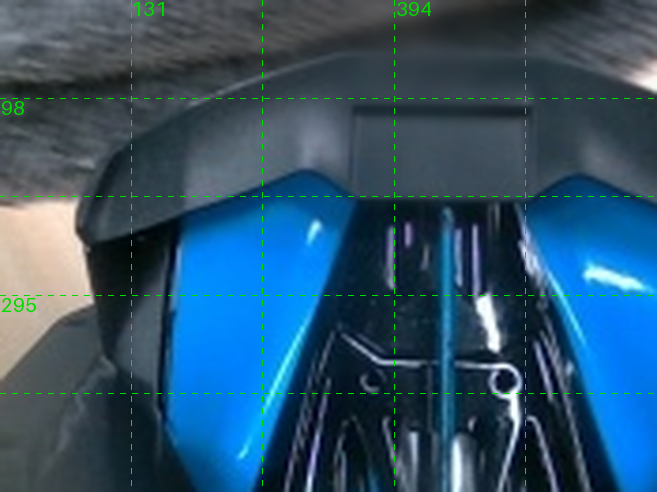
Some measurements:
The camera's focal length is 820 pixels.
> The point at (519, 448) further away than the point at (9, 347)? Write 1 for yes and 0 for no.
0
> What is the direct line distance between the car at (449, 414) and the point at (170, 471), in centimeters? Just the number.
2.5
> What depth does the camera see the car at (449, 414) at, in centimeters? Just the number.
7.0
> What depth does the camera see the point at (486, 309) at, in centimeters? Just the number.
7.2
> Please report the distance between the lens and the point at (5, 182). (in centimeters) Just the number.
12.2
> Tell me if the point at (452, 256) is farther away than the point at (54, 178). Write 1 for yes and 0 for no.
0
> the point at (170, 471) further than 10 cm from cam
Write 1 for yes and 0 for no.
0
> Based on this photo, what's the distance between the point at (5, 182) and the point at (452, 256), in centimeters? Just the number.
7.7
